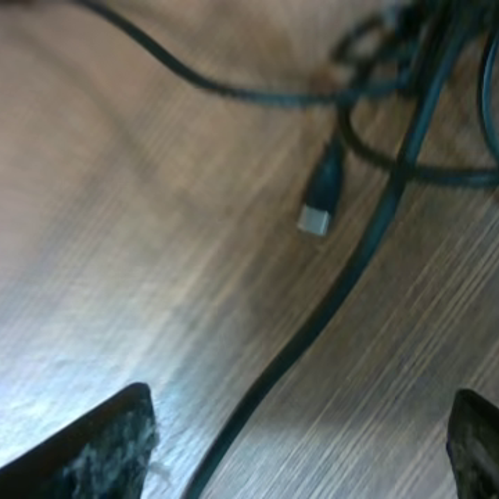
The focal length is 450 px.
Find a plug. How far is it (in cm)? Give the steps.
Location: (323, 191)
Edge pixels: (310, 232), (339, 139)
Size in the image = sqrt((339 - 310)^2 + (232 - 139)^2) = 97 px
Actual size: about 3.1 cm
Distance from the camera = focal length * actual size / size in the image = 450 * 3.1 / 97 = 14.4 cm
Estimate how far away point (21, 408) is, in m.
0.139
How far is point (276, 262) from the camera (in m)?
0.143
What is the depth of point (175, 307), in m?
0.142
